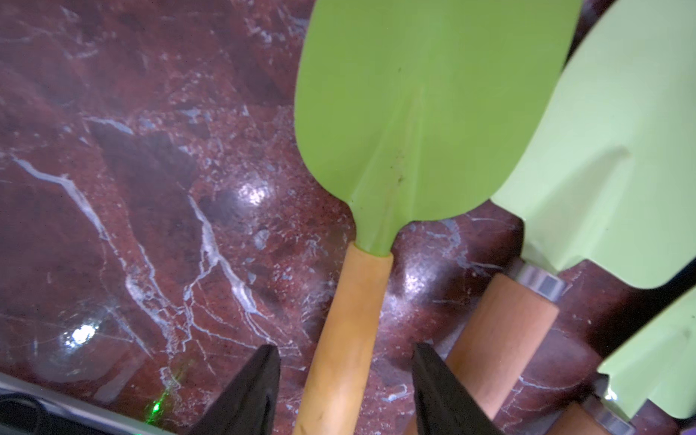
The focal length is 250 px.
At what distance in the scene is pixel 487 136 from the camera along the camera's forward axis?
3.08 inches

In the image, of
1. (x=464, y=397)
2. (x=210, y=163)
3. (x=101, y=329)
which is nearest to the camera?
(x=464, y=397)

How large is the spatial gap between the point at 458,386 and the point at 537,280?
0.045 meters

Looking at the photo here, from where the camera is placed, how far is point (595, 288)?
0.109 meters

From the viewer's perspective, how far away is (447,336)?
0.119 metres

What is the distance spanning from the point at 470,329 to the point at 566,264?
4.1 cm

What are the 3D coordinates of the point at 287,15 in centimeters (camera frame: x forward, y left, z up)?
(7.3, 1.8, 5.5)

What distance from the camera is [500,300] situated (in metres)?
0.093

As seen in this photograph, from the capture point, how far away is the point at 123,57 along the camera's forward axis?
0.253ft

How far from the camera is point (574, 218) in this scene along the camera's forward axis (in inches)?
3.54

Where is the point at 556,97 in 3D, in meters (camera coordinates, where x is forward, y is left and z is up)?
(0.075, -0.062, 0.034)

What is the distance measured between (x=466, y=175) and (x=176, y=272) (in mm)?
121

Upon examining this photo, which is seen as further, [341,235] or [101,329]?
[101,329]

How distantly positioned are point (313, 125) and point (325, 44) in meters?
0.021

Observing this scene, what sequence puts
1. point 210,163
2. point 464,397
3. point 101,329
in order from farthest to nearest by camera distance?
point 101,329 → point 210,163 → point 464,397

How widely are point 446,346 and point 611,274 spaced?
7.4 cm

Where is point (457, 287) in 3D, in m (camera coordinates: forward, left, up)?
(0.109, -0.047, -0.028)

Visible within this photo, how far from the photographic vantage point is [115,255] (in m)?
0.105

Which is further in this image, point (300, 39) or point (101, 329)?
point (101, 329)

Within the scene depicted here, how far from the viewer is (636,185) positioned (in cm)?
8.8

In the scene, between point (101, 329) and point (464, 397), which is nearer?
point (464, 397)

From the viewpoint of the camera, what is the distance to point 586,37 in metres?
0.071

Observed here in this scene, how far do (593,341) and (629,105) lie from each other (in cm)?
10.2
